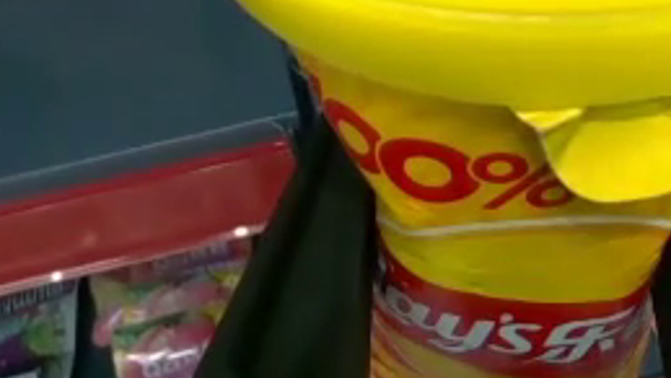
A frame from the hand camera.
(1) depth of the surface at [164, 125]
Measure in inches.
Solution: Somewhere near 14.5 inches.
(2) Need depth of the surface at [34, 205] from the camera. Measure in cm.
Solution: Estimated at 35.2 centimetres.
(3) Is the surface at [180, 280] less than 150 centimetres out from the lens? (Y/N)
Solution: Y
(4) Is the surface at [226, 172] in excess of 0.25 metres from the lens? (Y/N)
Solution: Y
